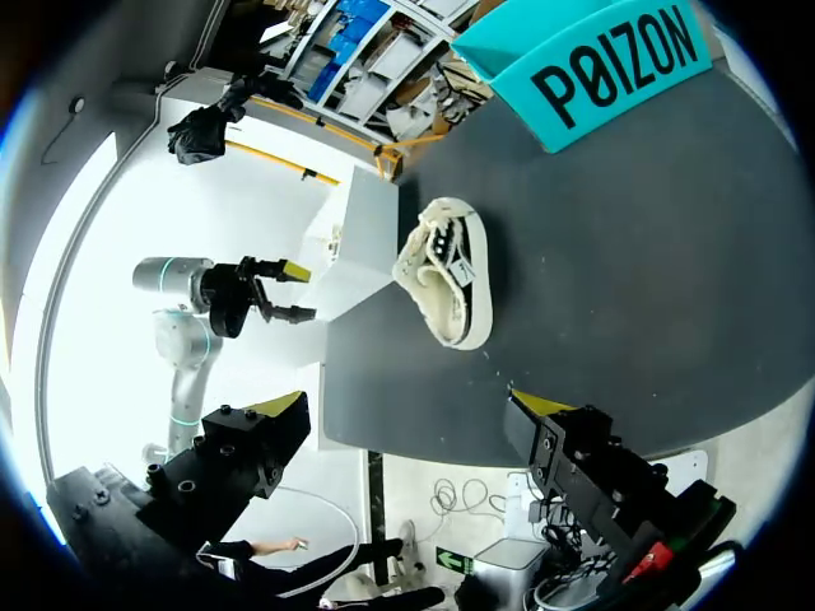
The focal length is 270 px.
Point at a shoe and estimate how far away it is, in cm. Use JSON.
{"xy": [448, 274], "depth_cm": 33.7}
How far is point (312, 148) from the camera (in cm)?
191.4
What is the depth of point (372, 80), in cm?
162.1
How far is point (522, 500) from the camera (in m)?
0.747
